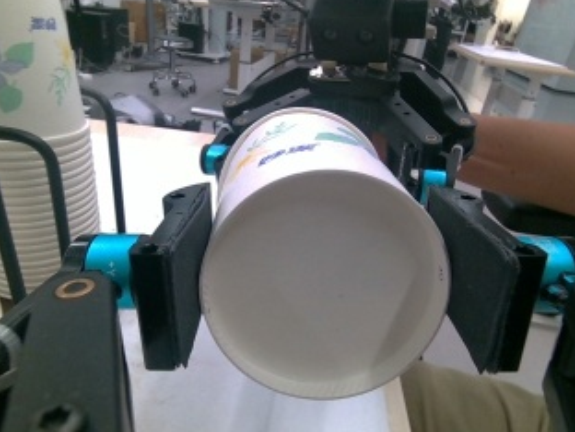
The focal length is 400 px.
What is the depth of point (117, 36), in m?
3.684
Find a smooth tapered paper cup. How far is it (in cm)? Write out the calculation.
Pixel: (327, 270)
Endpoints: (216, 337), (402, 189)
Size in the image = √((402 - 216)² + (337 - 189)²) = 238 px
Physical size ≈ 5.2 cm
Distance from the camera = focal length · physical size / size in the image = 400 · 5.2 / 238 = 8.7 cm
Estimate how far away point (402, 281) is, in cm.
8.7
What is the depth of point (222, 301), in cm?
8.7
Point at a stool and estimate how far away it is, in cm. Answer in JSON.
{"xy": [174, 43], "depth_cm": 388.1}
